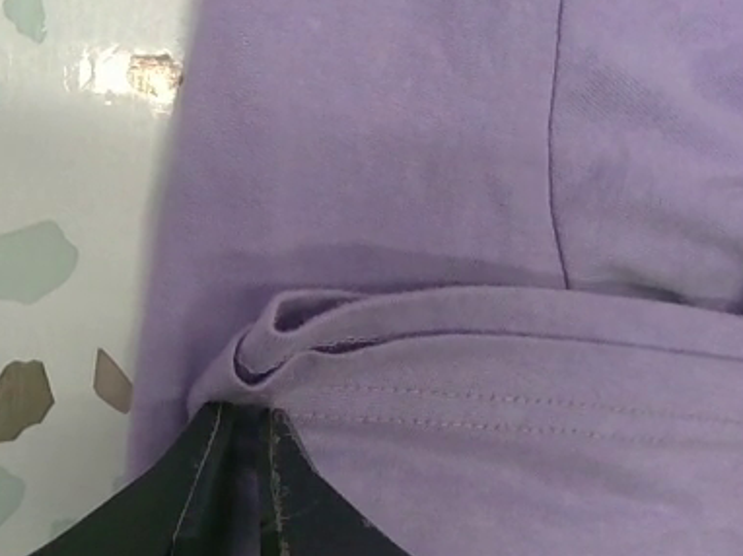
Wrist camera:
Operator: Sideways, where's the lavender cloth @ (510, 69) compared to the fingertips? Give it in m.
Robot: right: 0.055
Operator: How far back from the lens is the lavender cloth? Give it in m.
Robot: 0.156
